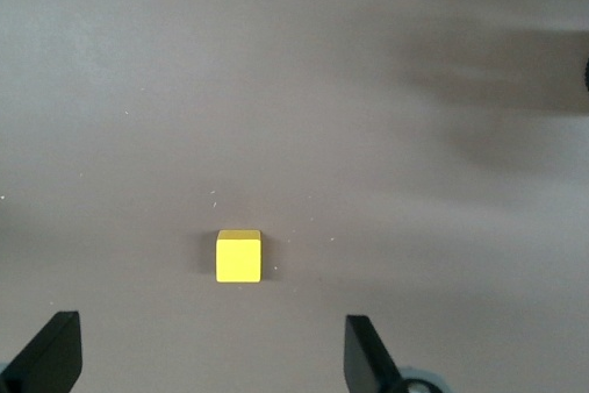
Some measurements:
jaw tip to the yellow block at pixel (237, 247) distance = 34 cm.
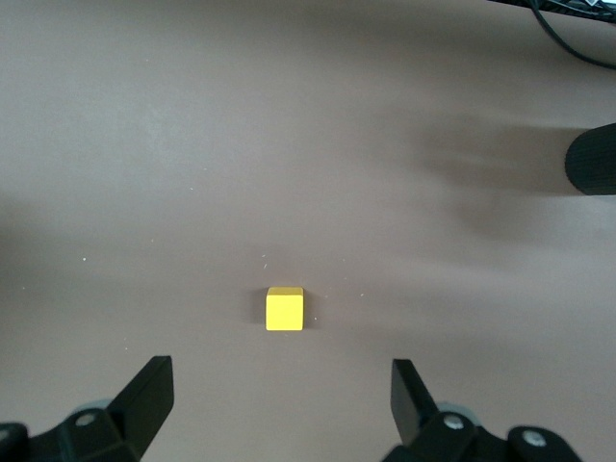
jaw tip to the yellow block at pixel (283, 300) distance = 34 cm.
